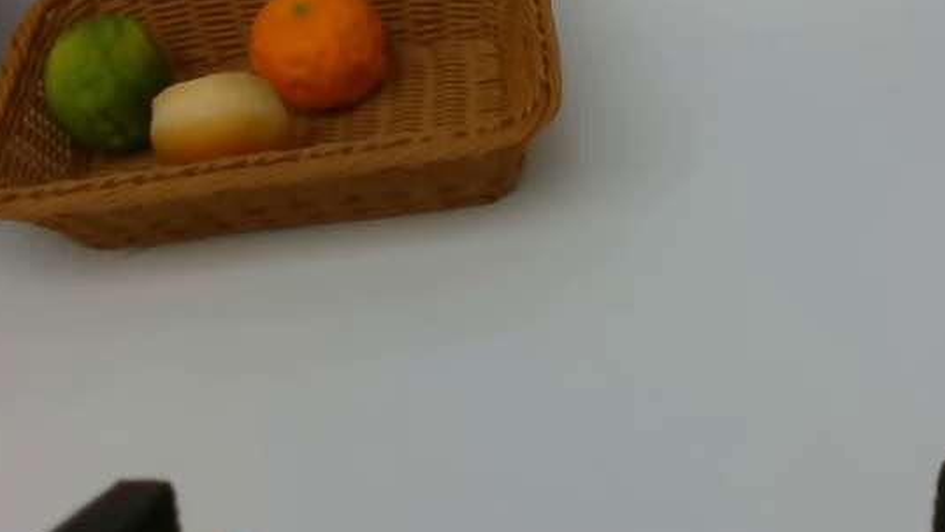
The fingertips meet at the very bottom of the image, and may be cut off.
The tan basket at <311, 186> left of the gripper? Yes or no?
yes
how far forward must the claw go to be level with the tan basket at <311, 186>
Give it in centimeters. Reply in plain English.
Along where the gripper points, the separation between its tips and the tan basket at <311, 186> is 38.5 centimeters.
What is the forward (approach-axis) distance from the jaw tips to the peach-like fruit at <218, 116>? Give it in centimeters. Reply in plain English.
Only counting the approach direction, the peach-like fruit at <218, 116> is forward of the fingertip plane by 39.3 centimeters.
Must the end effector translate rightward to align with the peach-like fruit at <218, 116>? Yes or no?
no
